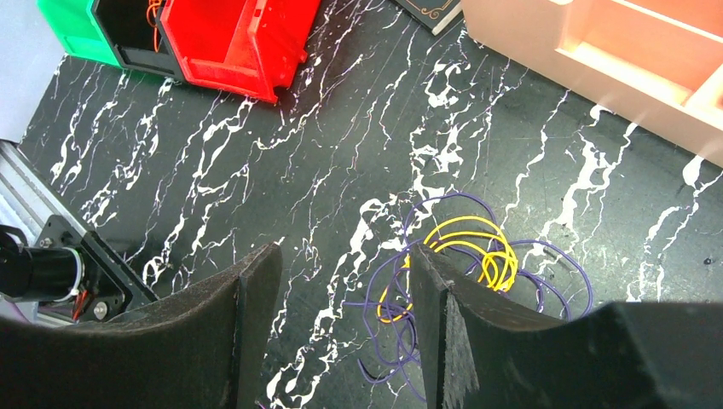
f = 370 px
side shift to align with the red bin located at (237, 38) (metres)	left by 0.127
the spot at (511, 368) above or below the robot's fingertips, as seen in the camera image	below
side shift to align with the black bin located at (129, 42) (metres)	left by 0.262
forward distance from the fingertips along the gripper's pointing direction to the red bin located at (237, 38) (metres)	0.328
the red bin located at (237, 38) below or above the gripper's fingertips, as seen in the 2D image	above
